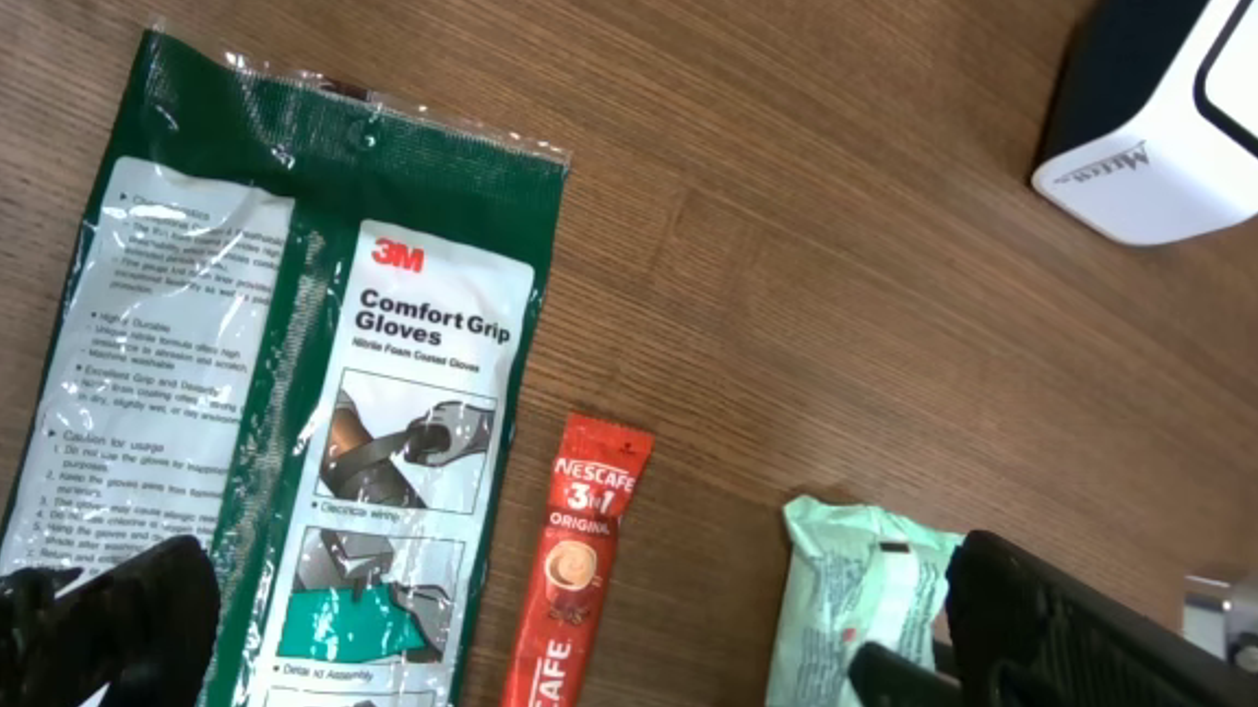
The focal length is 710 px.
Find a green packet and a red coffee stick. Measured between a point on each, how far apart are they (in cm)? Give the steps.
Green packet: at (306, 282), depth: about 21.2 cm
Red coffee stick: at (608, 450), depth: about 24.8 cm
Difference across the image: about 10.7 cm
Depth difference = 24.8 - 21.2 = 3.6 cm
Total distance = sqrt(difference across the image^2 + depth difference^2) = sqrt(10.7^2 + 3.6^2) = 11.3 cm
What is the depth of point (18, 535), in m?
0.186
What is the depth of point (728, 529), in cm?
27.4
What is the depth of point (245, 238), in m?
0.209
